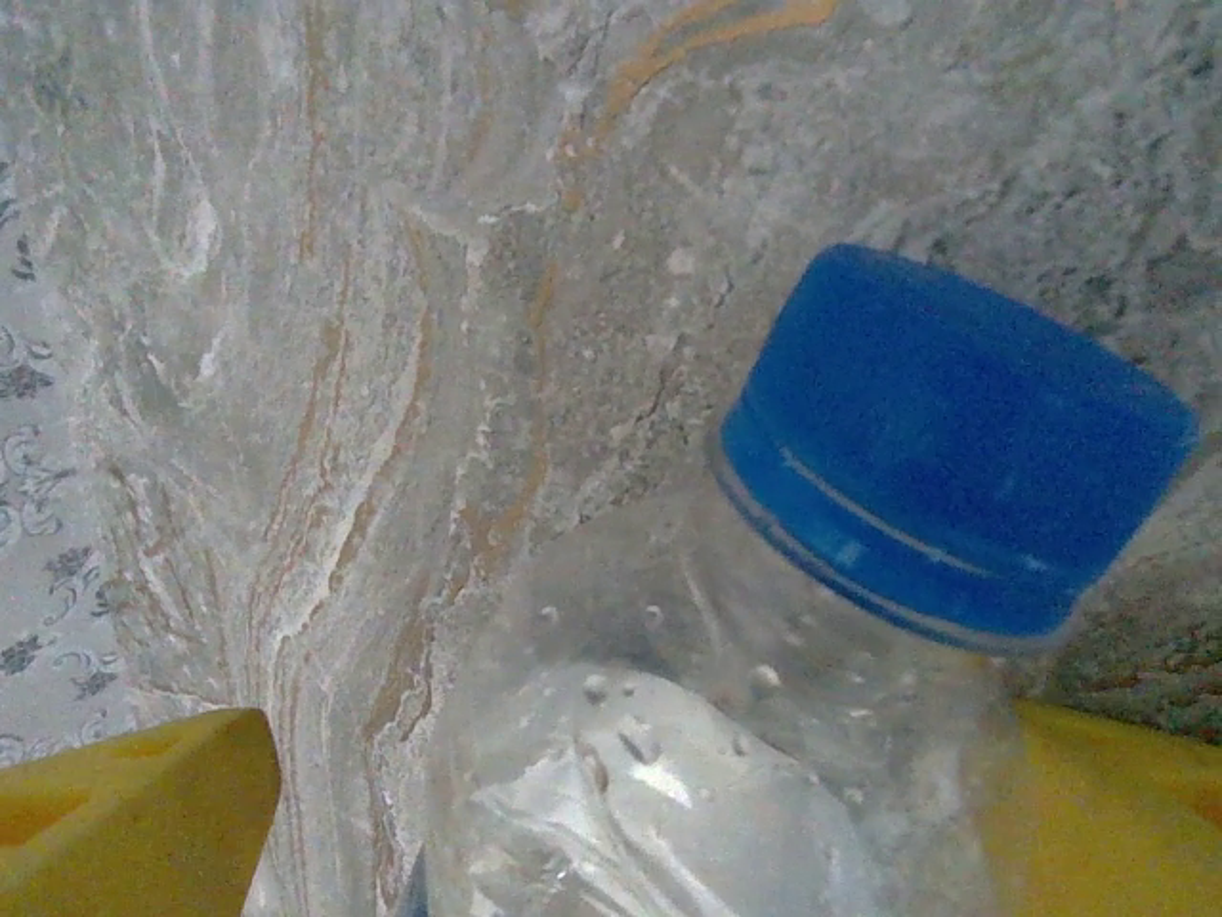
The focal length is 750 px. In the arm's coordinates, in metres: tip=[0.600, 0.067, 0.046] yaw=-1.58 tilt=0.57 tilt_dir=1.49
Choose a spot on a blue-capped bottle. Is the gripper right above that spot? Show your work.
Blue-capped bottle: pixel (728, 707)
Spot straight below the gripper: (622, 741)
Error right in the picture ≈ 0.014 m
Error up in the picture ≈ 0.012 m
Picture right, in the arm's axes = (cos(yaw), sin(yaw)) = (cos(-1.58), sin(-1.58)) = (-0.009, -1.000)
Picture up, in the arm's axes = (-sin(yaw), cos(yaw)) = (1.000, -0.009)
Move = error right × picture right + error up × picture up = 0.014 × (-0.009, -1.000) + 0.012 × (1.000, -0.009) = (0.012, -0.014) m
Goal = tip + move = (0.600, 0.067) + (0.012, -0.014) = (0.612, 0.053) m
Distance to move = √(0.012² + (-0.014)²) = 0.018 m
Lined up (within 0.02 m)? 0.018 < 0.02, so yes
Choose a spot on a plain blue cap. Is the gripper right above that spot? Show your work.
Plain blue cap: pixel (936, 447)
Spot straight below the gripper: (622, 741)
Error right in the picture ≈ 0.030 m
Error up in the picture ≈ 0.043 m
Picture right, in the arm's axes = (cos(yaw), sin(yaw)) = (cos(-1.58), sin(-1.58)) = (-0.009, -1.000)
Picture up, in the arm's axes = (-sin(yaw), cos(yaw)) = (1.000, -0.009)
Move = error right × picture right + error up × picture up = 0.030 × (-0.009, -1.000) + 0.043 × (1.000, -0.009) = (0.043, -0.030) m
Goal = tip + move = (0.600, 0.067) + (0.043, -0.030) = (0.643, 0.037) m
Distance to move = √(0.043² + (-0.030)²) = 0.052 m
Lined up (within 0.02 m)? 0.052 ≥ 0.02, so no
